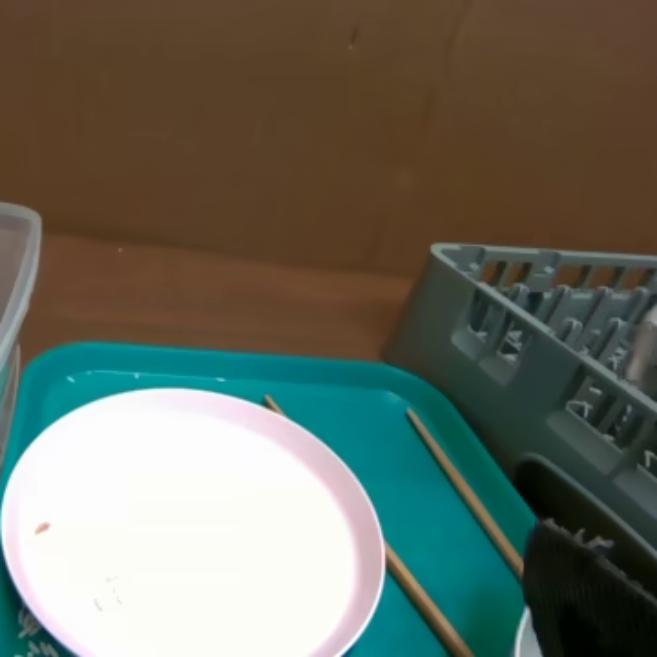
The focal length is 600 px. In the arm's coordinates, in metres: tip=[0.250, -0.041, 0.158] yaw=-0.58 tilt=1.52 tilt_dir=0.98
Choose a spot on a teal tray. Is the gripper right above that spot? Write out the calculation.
Teal tray: pixel (345, 398)
Where the gripper would land: below the image
Error right in the image ≈ 0.114 m
Error up in the image ≈ 0.295 m
Image right, in the arm's axes = (cos(yaw), sin(yaw)) = (cos(-0.58), sin(-0.58)) = (0.836, -0.548)
Image up, in the arm's axes = (-sin(yaw), cos(yaw)) = (0.548, 0.836)
Move = error right × image right + error up × image up = 0.114 × (0.836, -0.548) + 0.295 × (0.548, 0.836) = (0.257, 0.184) m
New position = tip + move = (0.250, -0.041) + (0.257, 0.184) = (0.507, 0.143) m
Distance to move = √(0.257² + 0.184²) = 0.316 m
Lined up (within 0.02 m)? 0.316 ≥ 0.02, so no
